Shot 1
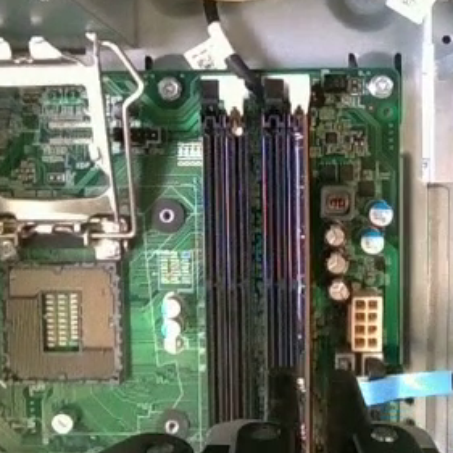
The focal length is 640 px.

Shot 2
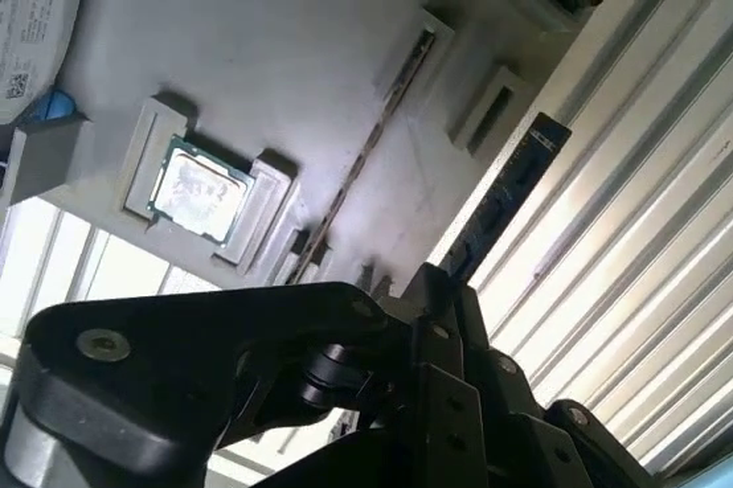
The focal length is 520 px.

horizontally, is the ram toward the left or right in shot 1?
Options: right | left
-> right
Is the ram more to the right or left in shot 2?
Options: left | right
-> right
